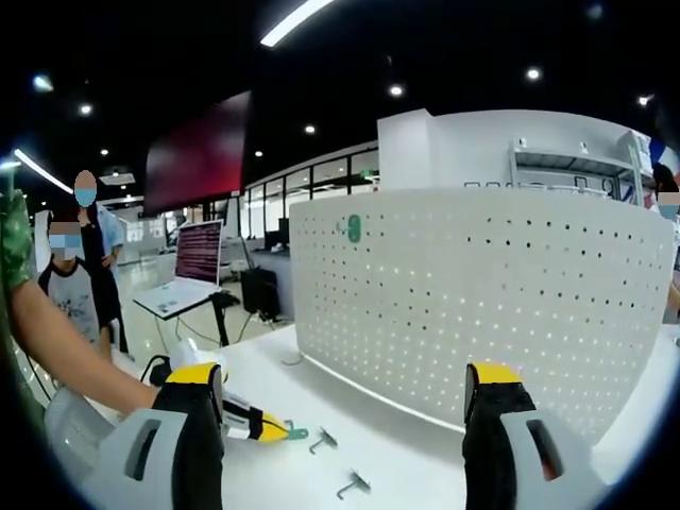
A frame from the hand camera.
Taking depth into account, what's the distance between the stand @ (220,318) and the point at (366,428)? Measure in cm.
About 75.5 cm
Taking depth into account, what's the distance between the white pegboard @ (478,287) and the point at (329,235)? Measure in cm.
About 26.4 cm
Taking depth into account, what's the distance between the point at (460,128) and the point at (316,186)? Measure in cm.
About 318.7 cm
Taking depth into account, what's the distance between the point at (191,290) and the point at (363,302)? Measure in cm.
About 65.3 cm
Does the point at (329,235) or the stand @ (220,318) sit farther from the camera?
The stand @ (220,318)
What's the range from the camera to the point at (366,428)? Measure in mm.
About 299 mm
